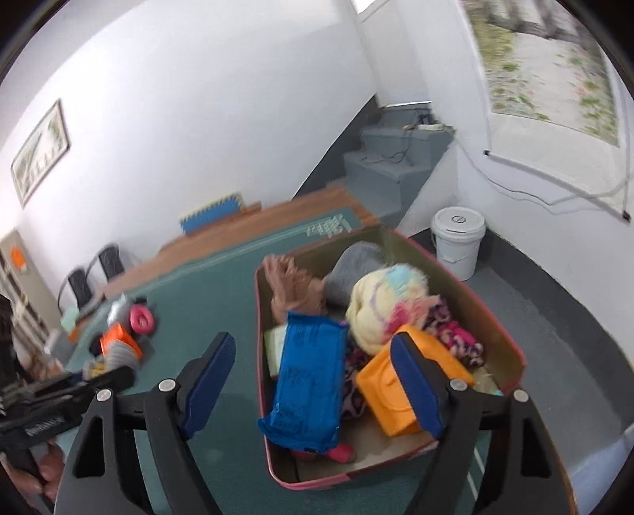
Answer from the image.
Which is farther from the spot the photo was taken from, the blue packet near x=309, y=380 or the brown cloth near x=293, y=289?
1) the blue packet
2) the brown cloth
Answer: 2
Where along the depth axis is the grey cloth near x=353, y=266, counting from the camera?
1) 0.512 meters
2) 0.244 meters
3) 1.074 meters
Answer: 2
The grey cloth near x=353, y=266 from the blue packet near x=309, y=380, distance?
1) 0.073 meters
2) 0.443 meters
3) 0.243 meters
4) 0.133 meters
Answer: 4
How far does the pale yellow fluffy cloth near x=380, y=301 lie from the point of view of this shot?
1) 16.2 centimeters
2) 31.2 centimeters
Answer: 1
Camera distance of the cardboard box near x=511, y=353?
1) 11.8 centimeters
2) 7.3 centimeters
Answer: 1
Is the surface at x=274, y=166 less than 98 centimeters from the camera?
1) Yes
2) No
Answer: 2
